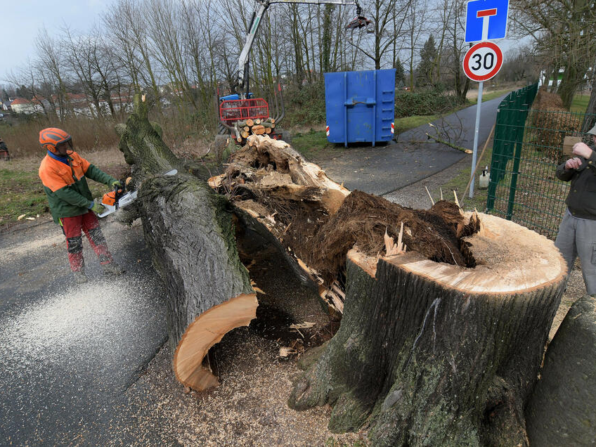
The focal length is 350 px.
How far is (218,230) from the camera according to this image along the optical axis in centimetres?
302

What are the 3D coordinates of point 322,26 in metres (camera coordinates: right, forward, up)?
(1.30, 18.04, 10.16)

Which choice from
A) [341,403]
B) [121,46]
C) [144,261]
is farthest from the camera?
[121,46]

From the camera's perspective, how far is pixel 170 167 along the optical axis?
16.8 feet

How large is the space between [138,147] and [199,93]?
13.2m

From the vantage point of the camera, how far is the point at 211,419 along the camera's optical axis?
2.18 meters

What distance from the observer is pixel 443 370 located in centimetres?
164

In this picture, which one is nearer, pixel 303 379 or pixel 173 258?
pixel 303 379

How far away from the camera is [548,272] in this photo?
159 cm

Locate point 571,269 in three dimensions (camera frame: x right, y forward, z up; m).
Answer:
(2.33, 2.94, -0.39)

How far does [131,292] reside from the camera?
3.76 m

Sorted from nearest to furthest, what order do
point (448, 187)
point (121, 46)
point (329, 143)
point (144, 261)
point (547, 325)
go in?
1. point (547, 325)
2. point (144, 261)
3. point (448, 187)
4. point (329, 143)
5. point (121, 46)

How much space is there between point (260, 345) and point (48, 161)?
298 cm

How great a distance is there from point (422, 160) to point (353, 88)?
2.94 m

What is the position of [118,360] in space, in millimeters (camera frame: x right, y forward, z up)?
(-1407, 2778, -1078)

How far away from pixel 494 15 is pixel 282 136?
5974 millimetres

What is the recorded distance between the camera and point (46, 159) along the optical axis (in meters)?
3.75

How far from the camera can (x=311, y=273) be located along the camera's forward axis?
260cm

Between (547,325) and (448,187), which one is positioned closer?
(547,325)

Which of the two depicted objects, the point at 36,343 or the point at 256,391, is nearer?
the point at 256,391

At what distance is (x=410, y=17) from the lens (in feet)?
63.5

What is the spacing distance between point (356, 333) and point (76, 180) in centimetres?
366

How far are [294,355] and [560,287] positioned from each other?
1801 millimetres
